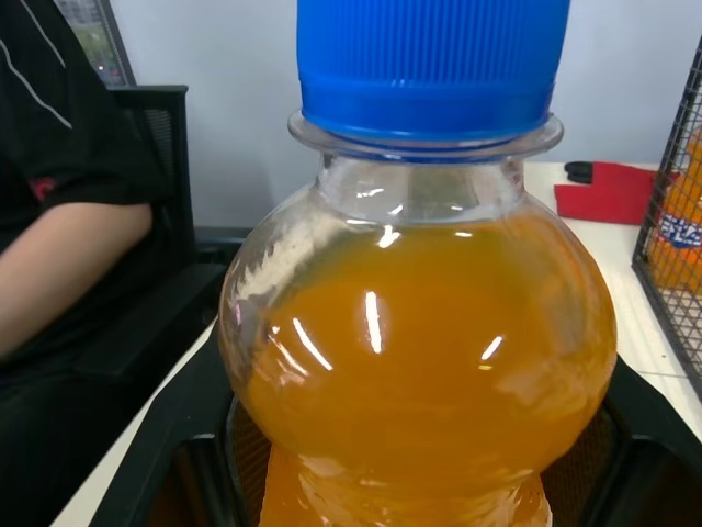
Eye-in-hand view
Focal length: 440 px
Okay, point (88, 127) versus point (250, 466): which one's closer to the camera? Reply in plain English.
Looks like point (250, 466).
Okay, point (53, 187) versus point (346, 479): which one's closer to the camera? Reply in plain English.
Looks like point (346, 479).
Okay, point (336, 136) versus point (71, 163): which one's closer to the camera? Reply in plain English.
Looks like point (336, 136).
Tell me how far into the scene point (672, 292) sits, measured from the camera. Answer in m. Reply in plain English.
Approximately 0.352m.
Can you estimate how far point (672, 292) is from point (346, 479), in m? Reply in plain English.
It's about 0.395m.
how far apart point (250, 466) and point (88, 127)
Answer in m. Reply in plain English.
I'd say 0.536m.
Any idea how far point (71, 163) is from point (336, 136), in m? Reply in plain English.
Just about 0.523m.
